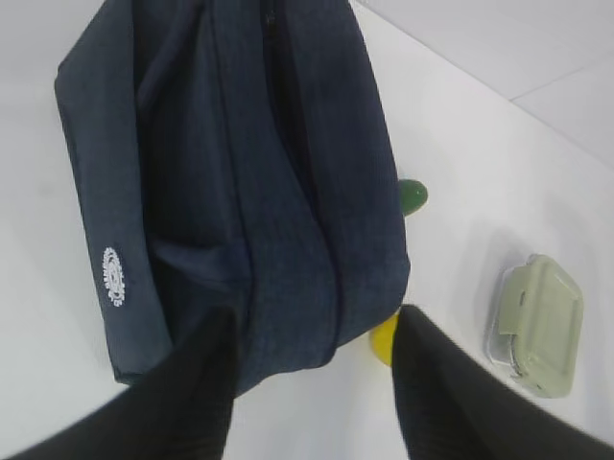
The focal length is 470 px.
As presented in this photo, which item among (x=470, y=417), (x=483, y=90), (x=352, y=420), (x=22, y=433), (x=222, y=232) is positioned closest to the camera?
(x=470, y=417)

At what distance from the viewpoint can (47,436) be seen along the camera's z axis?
9.76 inches

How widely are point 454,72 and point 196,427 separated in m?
0.501

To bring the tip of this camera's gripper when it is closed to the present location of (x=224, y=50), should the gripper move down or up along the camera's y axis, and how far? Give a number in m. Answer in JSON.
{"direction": "up", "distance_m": 0.089}

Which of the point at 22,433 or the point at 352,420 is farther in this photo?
the point at 352,420

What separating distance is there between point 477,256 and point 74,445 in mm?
462

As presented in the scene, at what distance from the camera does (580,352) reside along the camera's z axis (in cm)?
55.6

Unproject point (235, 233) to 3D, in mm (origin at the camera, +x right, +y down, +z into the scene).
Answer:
(-24, 6, 153)

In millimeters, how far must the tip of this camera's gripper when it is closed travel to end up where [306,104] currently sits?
93

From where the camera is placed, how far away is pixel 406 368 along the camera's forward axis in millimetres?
105

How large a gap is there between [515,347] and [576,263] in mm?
210

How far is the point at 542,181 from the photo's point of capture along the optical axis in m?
0.571

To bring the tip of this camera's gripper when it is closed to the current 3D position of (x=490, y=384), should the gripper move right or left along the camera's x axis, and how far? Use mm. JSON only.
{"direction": "right", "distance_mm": 29}

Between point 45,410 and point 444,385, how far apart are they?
0.244 metres

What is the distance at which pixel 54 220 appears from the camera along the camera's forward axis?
10.62 inches

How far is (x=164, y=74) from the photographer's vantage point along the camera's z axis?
0.579ft

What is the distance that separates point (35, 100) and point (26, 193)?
55mm

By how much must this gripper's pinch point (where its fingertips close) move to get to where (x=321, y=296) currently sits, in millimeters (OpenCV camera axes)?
(2, -5, 42)

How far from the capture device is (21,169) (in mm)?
265

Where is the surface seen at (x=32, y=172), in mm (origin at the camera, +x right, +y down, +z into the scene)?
(-156, -25, 268)

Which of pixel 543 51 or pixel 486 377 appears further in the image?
pixel 543 51

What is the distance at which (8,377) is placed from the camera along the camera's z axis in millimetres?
243

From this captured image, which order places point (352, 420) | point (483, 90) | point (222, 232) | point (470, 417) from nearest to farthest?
point (470, 417) < point (222, 232) < point (352, 420) < point (483, 90)

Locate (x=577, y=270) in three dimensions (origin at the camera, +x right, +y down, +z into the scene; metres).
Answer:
(0.328, 0.067, 0.581)

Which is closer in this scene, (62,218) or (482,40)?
(62,218)

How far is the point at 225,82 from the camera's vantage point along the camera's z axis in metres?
0.160
